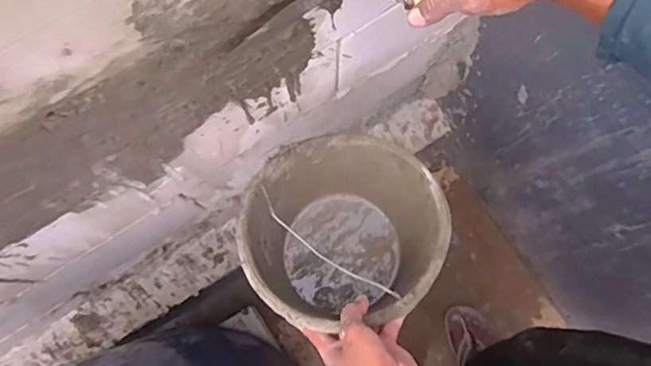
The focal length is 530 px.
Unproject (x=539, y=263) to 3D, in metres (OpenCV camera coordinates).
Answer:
(0.520, 0.197, 1.298)

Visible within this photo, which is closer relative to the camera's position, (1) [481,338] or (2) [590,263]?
(2) [590,263]

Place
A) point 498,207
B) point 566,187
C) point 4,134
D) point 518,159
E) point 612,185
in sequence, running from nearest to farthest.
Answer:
point 4,134
point 612,185
point 566,187
point 518,159
point 498,207

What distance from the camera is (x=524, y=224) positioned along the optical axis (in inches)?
48.07

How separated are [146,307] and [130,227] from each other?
40.5 centimetres

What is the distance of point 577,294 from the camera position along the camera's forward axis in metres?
1.16

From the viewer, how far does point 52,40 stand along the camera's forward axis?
36.0 centimetres

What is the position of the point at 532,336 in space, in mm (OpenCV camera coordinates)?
(346, 256, 890)

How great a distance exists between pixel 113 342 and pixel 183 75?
2.817ft

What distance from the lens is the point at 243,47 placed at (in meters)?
0.52

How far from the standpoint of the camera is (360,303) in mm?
587

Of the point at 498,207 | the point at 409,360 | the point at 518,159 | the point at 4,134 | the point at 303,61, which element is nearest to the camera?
the point at 4,134

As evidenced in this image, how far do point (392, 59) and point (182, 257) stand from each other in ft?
2.04

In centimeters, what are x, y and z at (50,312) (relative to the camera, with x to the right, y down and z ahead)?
(-51.2, 24.1, 99.4)

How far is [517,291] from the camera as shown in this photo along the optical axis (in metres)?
1.38

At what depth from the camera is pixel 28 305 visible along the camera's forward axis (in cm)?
88.8

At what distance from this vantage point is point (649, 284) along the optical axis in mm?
886

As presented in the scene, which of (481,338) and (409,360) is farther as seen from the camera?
(481,338)

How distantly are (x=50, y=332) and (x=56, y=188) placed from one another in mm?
676

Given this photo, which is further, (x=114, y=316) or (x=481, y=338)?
(x=481, y=338)

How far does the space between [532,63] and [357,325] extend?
0.51m

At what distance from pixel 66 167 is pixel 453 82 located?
80.4cm

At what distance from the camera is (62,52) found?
0.37 metres
